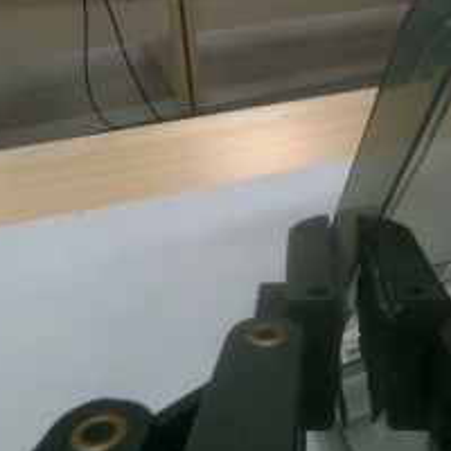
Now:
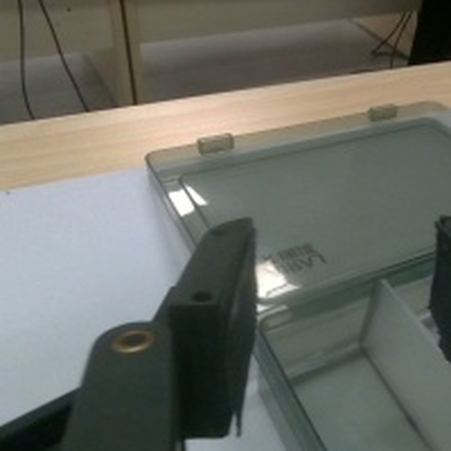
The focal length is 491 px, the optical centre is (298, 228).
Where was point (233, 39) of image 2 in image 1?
[288, 24]
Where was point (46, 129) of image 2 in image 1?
[112, 143]
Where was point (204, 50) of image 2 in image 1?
[258, 36]
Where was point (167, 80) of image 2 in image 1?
[223, 67]
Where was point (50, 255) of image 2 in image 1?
[118, 281]
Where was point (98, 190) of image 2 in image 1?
[161, 213]
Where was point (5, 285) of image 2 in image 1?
[77, 310]
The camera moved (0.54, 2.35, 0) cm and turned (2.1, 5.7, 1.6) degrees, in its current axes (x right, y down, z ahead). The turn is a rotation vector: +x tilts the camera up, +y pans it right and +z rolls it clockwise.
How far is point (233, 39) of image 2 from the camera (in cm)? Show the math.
In image 1: (288, 24)
Lens distortion: small
With the camera's turn undone = (288, 24) rotated by (-2.1, -5.7, -1.6) degrees = (234, 44)
Parallax in y = 44 - 39 = 5 px, too small to triangulate
Estimated depth ≈ 194.8 cm
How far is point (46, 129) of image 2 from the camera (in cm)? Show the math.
In image 1: (112, 143)
Lens distortion: small
With the camera's turn undone = (112, 143) rotated by (-2.1, -5.7, -1.6) degrees = (53, 164)
Parallax in y = 164 - 129 = 35 px
Pixels from centre = 164 - 228 = -64 px
Depth = (focal length · move down - pixels from centre · move ahead) / parallax = (491 · 2.35 - (-64) · 0) / 35 = (1153.85 - 0) / 35 = 1153.85 / 35 = 33.0 cm
